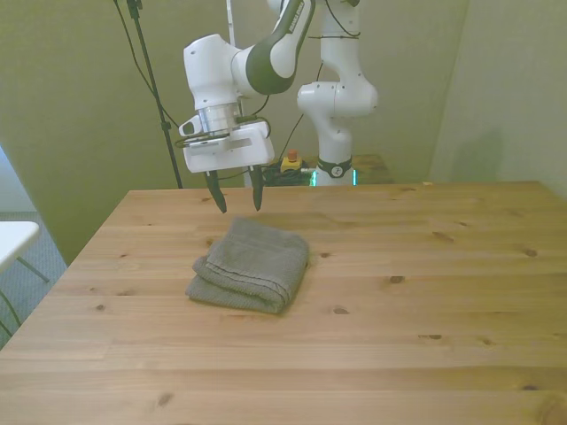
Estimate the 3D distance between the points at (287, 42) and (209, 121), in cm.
20.9
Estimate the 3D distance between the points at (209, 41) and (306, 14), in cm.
21.1
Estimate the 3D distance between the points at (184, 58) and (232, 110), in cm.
12.6
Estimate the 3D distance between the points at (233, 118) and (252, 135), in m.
0.053
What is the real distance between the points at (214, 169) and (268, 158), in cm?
13.9
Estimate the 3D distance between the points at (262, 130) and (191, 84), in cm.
15.8
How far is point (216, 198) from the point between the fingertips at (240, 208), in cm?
5.7
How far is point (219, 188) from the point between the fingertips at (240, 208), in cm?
6.5
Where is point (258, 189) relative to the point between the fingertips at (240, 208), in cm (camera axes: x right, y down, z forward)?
4.2, -3.9, -3.5
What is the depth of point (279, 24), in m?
0.666
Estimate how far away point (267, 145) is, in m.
0.682
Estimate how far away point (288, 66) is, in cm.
64.9
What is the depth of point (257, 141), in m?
0.679
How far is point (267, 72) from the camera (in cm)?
63.6
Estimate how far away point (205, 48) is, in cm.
63.6
